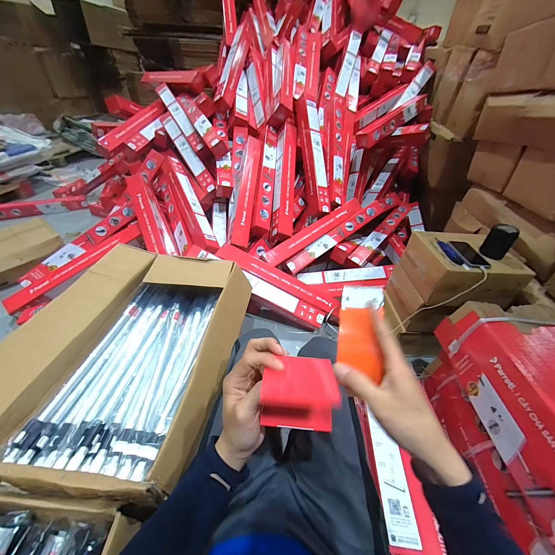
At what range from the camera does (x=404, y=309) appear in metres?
1.109

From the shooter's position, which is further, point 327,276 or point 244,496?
point 327,276

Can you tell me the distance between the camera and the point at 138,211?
4.300 feet

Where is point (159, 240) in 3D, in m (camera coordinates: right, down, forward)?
(-0.604, -0.189, 1.294)

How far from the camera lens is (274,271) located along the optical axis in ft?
4.062

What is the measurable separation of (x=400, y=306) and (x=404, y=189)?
1.379 m

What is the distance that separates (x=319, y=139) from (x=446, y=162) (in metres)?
0.911

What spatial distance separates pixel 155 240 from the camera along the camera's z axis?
1285mm

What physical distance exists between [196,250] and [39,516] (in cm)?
91.5

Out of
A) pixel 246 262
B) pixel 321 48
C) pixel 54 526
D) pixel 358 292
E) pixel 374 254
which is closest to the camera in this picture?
pixel 358 292

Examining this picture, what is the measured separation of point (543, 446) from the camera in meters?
0.524

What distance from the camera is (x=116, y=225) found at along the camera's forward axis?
1.437 m

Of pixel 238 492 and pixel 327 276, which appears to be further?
pixel 327 276

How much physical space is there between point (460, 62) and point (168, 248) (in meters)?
2.166

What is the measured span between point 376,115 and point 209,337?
6.657ft

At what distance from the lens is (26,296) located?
1182 mm

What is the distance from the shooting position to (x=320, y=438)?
0.455 m

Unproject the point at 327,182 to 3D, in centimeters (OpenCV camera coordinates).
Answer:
(28.7, -54.6, 144.9)

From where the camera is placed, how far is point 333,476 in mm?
414

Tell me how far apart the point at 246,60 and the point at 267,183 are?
1051mm

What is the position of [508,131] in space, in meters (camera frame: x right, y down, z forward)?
(0.971, -0.614, 1.064)

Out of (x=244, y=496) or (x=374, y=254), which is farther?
(x=374, y=254)

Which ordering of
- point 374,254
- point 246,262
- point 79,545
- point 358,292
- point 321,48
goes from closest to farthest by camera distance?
point 358,292
point 79,545
point 246,262
point 374,254
point 321,48
